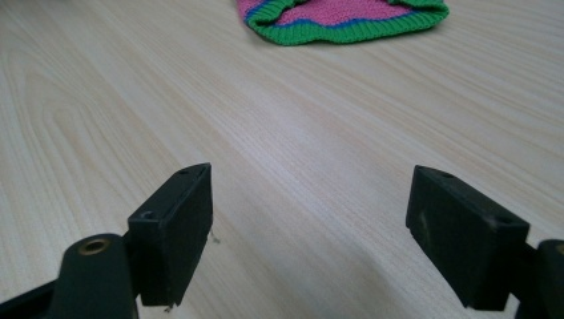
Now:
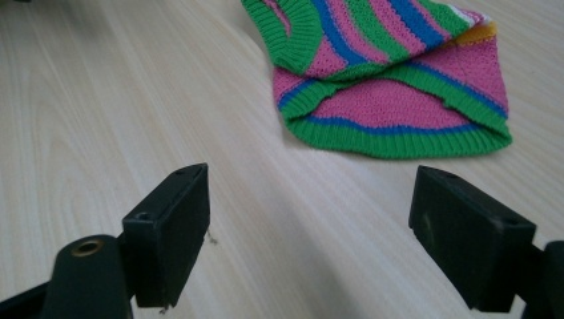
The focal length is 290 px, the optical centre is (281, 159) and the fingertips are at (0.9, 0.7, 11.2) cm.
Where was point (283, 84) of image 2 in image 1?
[247, 4]
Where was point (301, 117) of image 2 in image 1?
[266, 23]
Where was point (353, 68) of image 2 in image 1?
out of view
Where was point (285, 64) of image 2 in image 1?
out of view
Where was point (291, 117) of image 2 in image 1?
[258, 20]
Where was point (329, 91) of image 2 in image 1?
[288, 2]
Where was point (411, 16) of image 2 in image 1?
out of view
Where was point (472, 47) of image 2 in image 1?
out of view
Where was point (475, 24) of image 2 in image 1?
out of view
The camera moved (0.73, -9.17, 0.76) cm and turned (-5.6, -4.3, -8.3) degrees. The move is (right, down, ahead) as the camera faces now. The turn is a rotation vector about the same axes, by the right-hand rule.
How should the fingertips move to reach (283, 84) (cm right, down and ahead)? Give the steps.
Same point in image 1: (247, 4)
Lens distortion: small
Corrected for the turn = (247, 4) rotated by (5.6, 4.3, 8.3) degrees = (294, -36)
Shift in y = -36 − 84 = -120 px
Pixels from centre = -36 − 159 = -195 px
Depth = (focal length × move down − pixels from centre × move ahead) ÷ shift = (290 × (-9.17) − (-195) × 0.76) ÷ (-120) = (-2659.3 − (-148.2)) ÷ (-120) = -2511.1 ÷ (-120) = 20.9 cm
Right of the camera = (x − centre x) × depth ÷ focal length = (283 − 281) × 20.9 ÷ 290 = 0.1 cm
Down from the camera = (y − centre y) × depth ÷ focal length = (84 − 159) × 20.9 ÷ 290 = -5.4 cm
From the fingertips = (right, down, depth) − fingertips = (0.1, -5.4, 20.9) − (0.9, 0.7, 11.2) = (-0.8, -6.1, 9.7) cm
Would the fingertips close on that exact spot? no
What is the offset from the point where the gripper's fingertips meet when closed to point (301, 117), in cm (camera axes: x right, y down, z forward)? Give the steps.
Same point in image 1: (266, 23)
Lens distortion: small
Corrected for the turn = (266, 23) rotated by (5.6, 4.3, 8.3) degrees = (311, -13)
Shift in y = -13 − 117 = -130 px
Pixels from centre = -13 − 159 = -172 px
Depth = (focal length × move down − pixels from centre × move ahead) ÷ shift = (290 × (-9.17) − (-172) × 0.76) ÷ (-130) = (-2659.3 − (-130.72)) ÷ (-130) = -2528.58 ÷ (-130) = 19.5 cm
Right of the camera = (x − centre x) × depth ÷ focal length = (301 − 281) × 19.5 ÷ 290 = 1.3 cm
Down from the camera = (y − centre y) × depth ÷ focal length = (117 − 159) × 19.5 ÷ 290 = -2.8 cm
From the fingertips = (right, down, depth) − fingertips = (1.3, -2.8, 19.5) − (0.9, 0.7, 11.2) = (0.4, -3.5, 8.3) cm
Would the fingertips close on that exact spot? no
